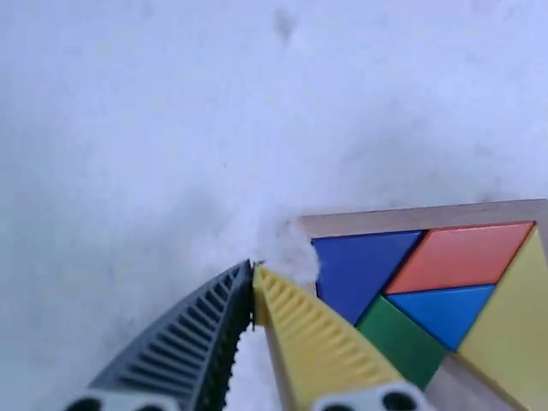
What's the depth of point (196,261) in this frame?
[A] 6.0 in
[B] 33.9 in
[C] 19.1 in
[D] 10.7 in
[A]
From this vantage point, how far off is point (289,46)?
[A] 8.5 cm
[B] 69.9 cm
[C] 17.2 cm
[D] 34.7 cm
[C]
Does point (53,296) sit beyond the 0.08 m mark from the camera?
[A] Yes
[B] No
[A]
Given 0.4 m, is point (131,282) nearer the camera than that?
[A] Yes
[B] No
[A]
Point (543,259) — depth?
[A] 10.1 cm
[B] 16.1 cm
[B]
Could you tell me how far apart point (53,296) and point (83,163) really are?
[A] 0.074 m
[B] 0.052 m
[B]
